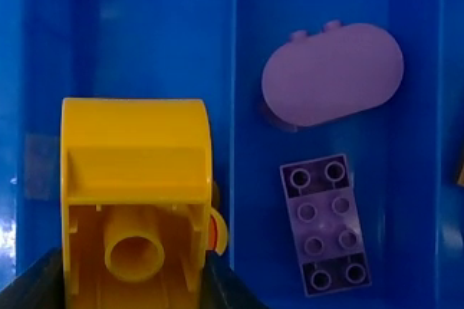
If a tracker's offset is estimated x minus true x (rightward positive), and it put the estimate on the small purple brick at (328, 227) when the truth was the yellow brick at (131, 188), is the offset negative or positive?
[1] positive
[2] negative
1
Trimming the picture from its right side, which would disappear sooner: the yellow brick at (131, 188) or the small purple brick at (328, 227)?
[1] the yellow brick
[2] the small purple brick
2
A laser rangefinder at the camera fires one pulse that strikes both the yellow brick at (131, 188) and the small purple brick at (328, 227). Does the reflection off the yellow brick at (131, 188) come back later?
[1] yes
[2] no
2
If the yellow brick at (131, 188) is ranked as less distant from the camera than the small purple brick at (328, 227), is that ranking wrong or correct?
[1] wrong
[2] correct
2
